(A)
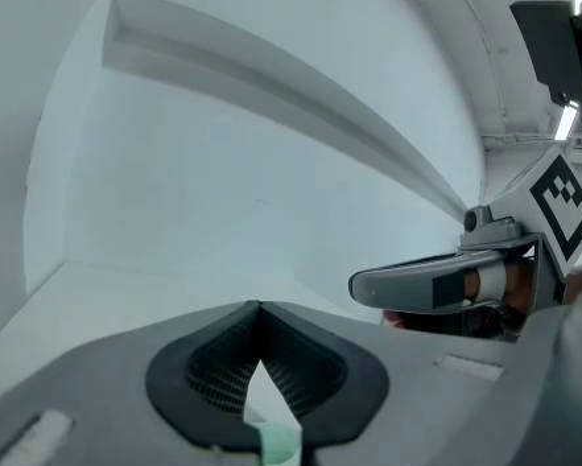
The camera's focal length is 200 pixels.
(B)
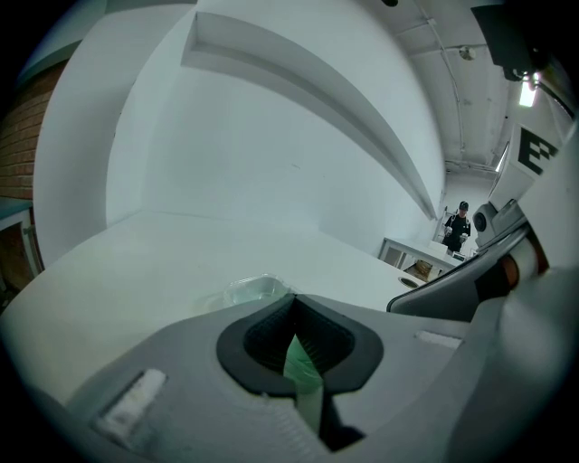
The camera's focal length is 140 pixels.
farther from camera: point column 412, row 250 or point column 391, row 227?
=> Point column 391, row 227
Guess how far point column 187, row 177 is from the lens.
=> 39.8 cm
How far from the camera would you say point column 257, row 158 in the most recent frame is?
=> 49.6 cm
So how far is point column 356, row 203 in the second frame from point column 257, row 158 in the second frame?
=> 69.0 cm
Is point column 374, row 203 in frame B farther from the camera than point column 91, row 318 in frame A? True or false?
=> True
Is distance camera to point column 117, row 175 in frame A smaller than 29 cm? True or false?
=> False
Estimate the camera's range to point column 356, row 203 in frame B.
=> 86.1 cm
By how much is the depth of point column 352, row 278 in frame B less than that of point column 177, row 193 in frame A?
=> 22.6 cm
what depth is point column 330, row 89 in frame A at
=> 59.5 cm
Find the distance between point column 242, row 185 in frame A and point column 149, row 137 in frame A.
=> 31.5 cm
